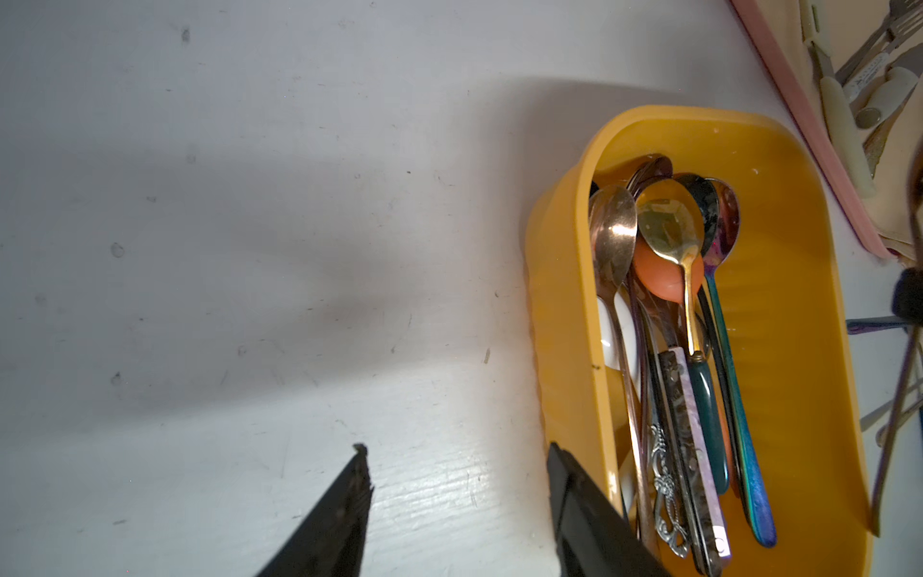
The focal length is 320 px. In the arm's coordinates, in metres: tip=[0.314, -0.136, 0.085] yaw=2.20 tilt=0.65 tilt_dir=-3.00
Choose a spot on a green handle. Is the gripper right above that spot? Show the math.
Green handle: pixel (700, 373)
Going straight down, the gripper lands at: (411, 403)
Offset right in the picture ≈ 0.164 m
Offset up in the picture ≈ 0.009 m
Picture right, in the arm's axes = (cos(yaw), sin(yaw)) = (cos(2.20), sin(2.20)) = (-0.589, 0.808)
Picture up, in the arm's axes = (-sin(yaw), cos(yaw)) = (-0.808, -0.589)
Move = offset right × picture right + offset up × picture up = 0.164 × (-0.589, 0.808) + 0.009 × (-0.808, -0.589) = (-0.104, 0.127) m
Goal = tip + move = (0.314, -0.136) + (-0.104, 0.127) = (0.210, -0.009) m
Length of the move = √((-0.104)² + 0.127²) = 0.164 m
Lined up (within 0.02 m)? 0.164 ≥ 0.02, so no
